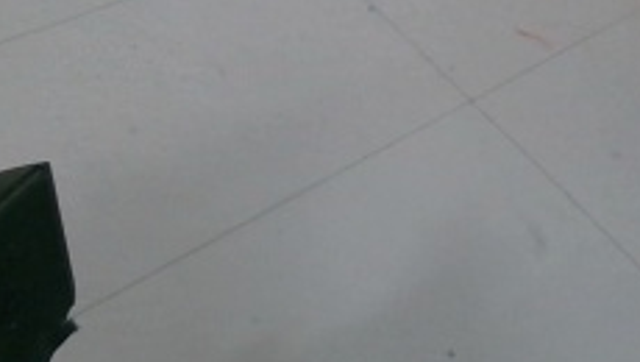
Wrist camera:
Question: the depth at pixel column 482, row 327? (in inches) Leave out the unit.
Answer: 5.8

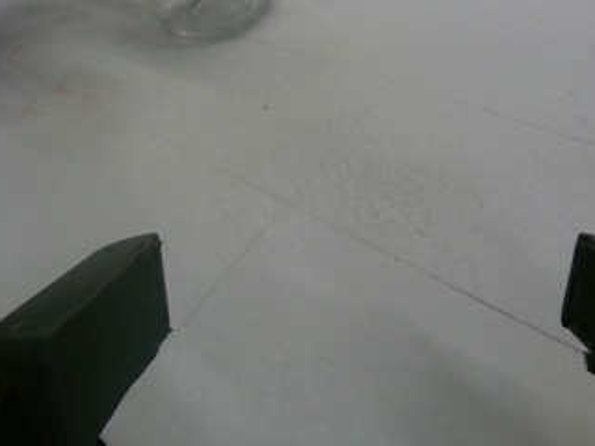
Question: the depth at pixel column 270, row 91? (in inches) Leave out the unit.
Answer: 9.0

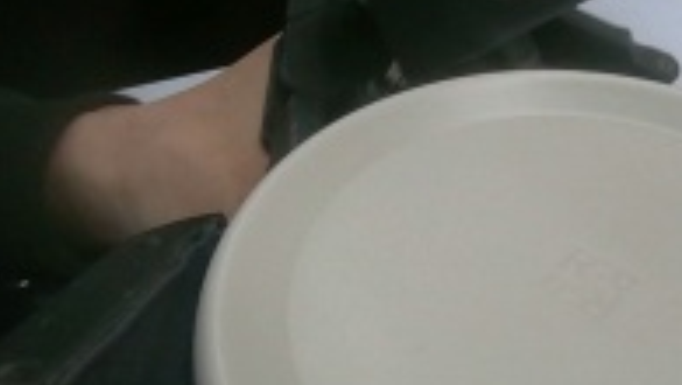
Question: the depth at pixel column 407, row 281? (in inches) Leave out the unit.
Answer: 3.2

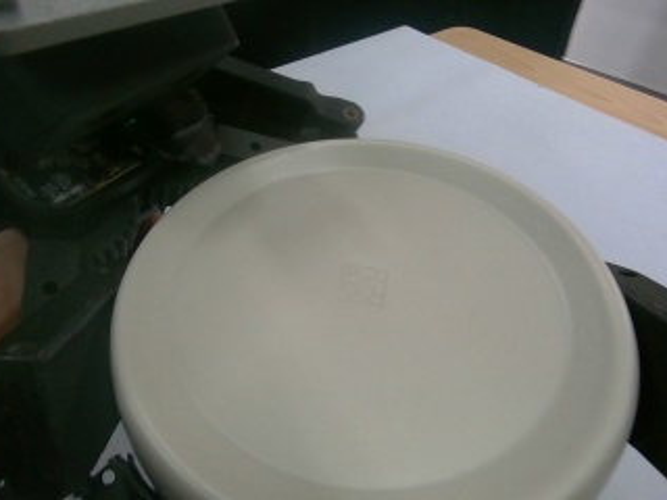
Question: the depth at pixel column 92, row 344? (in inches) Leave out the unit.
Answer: 2.7

